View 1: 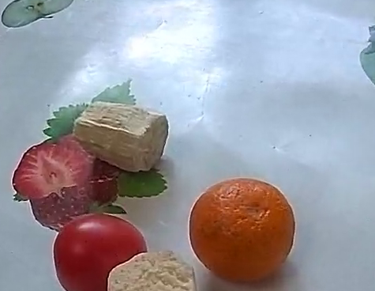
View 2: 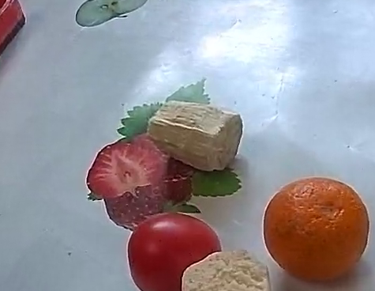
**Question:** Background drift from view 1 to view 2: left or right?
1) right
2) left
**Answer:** 1)

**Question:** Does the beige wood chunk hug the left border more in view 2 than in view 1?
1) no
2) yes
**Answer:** 1)

